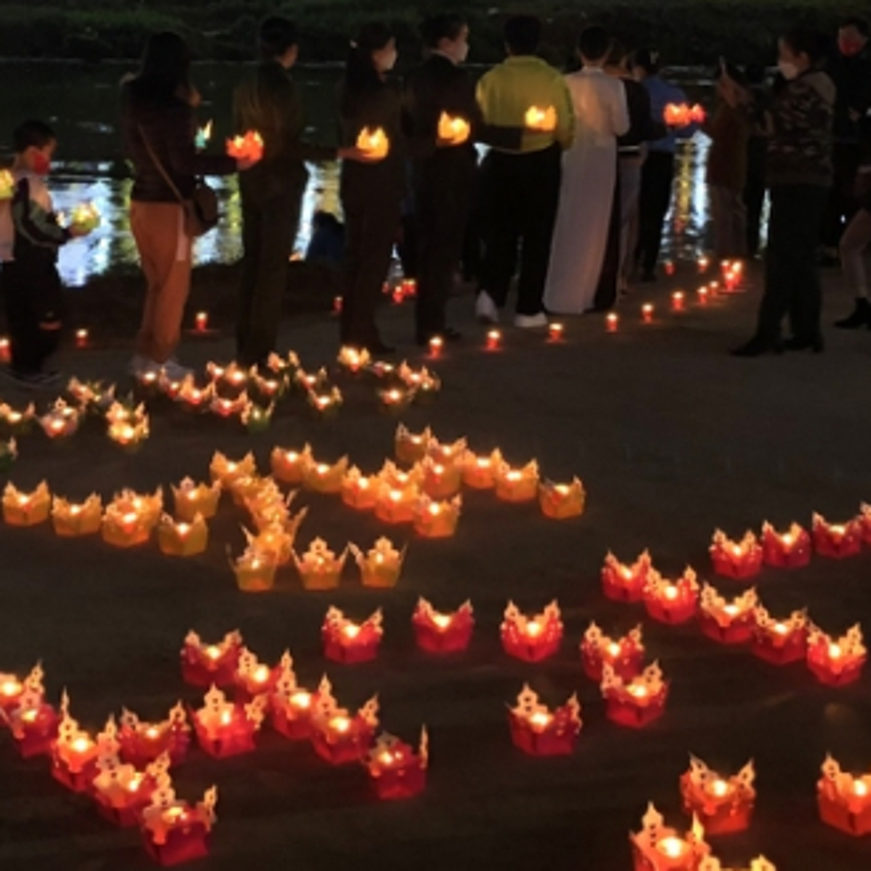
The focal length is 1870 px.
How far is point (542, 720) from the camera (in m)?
4.961
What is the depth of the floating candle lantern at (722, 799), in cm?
450.8
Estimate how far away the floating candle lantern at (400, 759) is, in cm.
467.2
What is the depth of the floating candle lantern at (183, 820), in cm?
430.1
